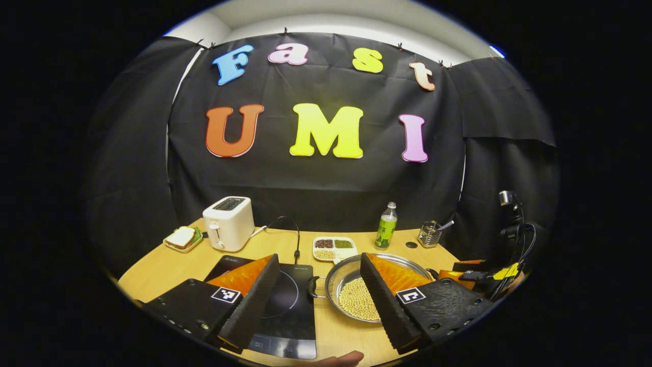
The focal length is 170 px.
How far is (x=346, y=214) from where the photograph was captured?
757 mm

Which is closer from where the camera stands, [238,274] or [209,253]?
[238,274]

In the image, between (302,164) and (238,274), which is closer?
(238,274)

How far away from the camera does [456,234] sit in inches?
25.15

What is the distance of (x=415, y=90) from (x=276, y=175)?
0.897 m

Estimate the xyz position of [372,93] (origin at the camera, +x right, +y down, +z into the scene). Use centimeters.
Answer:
(24.9, -53.6, 67.4)

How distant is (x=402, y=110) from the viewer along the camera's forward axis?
672 millimetres

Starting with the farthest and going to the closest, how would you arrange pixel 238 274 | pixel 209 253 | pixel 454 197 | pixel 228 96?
pixel 454 197
pixel 228 96
pixel 209 253
pixel 238 274

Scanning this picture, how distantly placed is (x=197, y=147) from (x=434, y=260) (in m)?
1.150

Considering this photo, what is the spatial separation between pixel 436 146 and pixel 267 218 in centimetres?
94.8

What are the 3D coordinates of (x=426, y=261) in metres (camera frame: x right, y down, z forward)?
(0.340, 0.281, 0.404)

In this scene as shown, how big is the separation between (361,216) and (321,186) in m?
0.262

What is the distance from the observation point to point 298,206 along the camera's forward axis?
732mm

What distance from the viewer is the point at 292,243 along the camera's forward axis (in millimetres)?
551

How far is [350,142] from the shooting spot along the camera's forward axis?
717 mm

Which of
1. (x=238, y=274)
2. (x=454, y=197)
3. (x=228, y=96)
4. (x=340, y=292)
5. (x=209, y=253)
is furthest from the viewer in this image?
(x=454, y=197)

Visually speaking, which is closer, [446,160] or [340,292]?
[340,292]

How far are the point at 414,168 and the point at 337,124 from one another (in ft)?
1.446

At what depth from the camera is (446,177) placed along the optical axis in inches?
28.29

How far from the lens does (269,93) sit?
63.6 cm

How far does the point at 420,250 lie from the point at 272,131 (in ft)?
2.696

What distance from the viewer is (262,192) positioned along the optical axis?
2.317 ft

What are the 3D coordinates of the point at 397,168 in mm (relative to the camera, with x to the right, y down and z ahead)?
(353, -96, 717)
